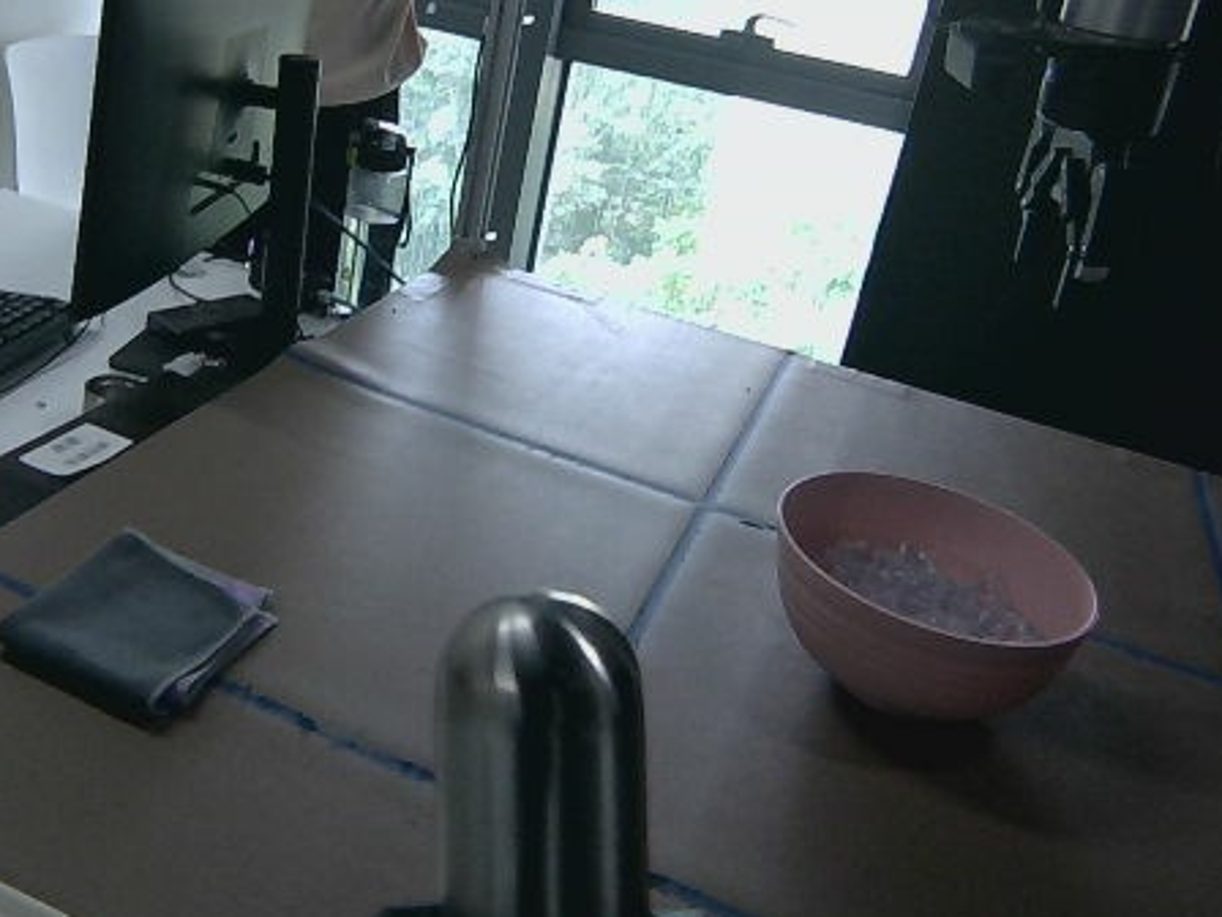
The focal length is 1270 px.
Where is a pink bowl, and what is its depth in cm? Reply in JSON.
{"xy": [866, 539], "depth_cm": 90.0}
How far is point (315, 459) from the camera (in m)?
0.999
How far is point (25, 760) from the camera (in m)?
0.656
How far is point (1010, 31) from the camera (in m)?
0.781
